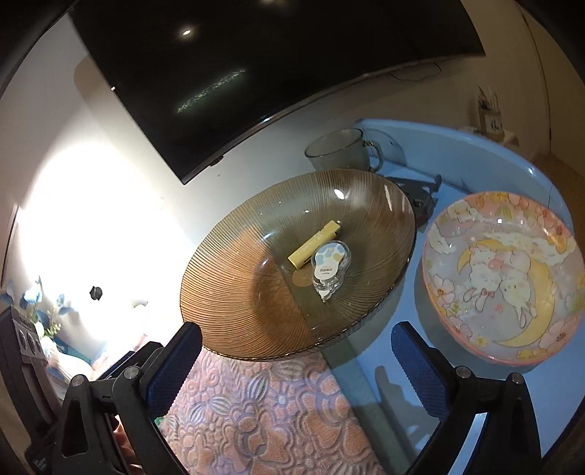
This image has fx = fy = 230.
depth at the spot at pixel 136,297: 0.475m.
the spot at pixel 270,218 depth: 0.354m.
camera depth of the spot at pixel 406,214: 0.193m.
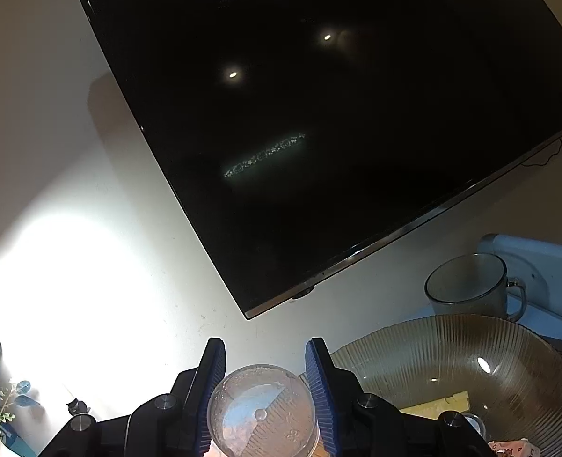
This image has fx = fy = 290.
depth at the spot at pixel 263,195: 0.268m.
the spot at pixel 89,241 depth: 0.360m.
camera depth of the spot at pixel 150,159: 0.361m.
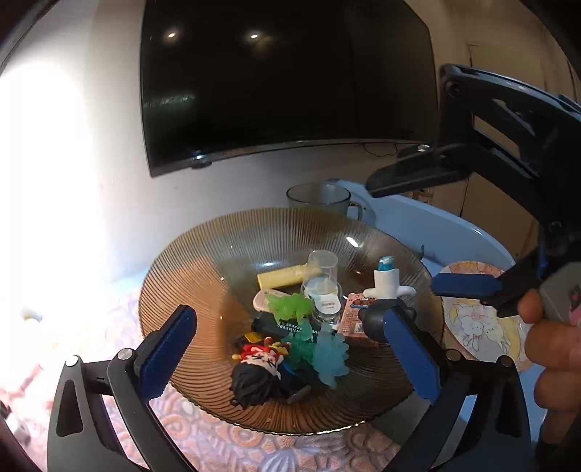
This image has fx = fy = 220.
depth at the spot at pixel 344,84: 0.311m.
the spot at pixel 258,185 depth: 0.412m.
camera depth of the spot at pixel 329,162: 0.500m.
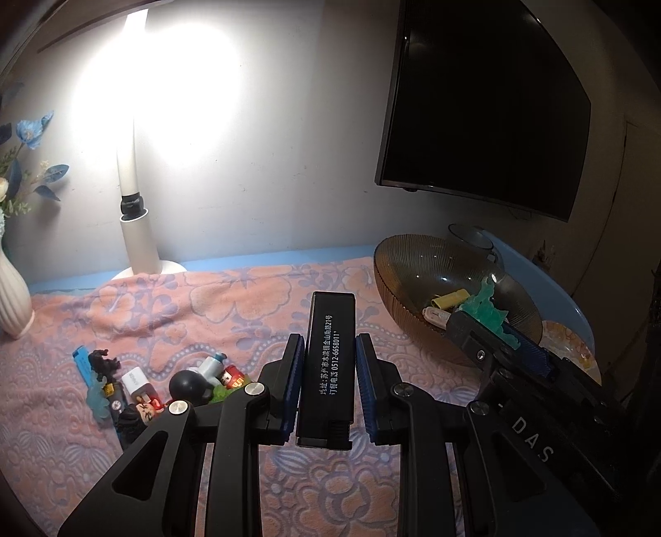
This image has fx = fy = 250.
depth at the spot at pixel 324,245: 0.492m.
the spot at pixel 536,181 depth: 0.453m.
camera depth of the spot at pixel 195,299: 0.297m.
